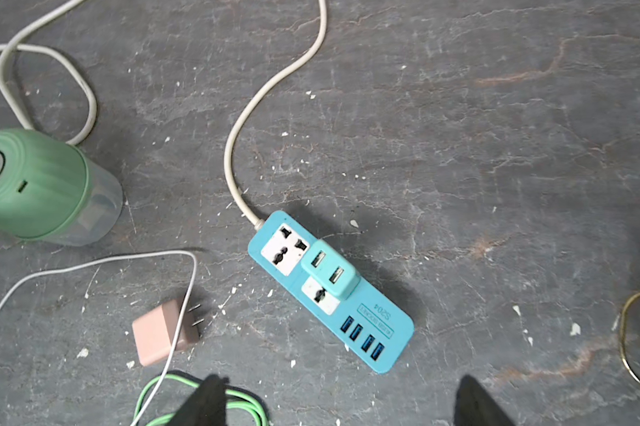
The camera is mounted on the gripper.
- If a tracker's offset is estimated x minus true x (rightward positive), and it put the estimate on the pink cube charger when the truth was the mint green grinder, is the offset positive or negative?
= positive
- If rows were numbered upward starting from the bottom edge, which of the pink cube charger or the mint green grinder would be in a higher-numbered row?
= the mint green grinder
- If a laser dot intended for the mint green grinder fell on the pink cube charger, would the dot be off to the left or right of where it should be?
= right
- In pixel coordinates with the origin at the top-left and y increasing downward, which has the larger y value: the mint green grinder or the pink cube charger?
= the pink cube charger
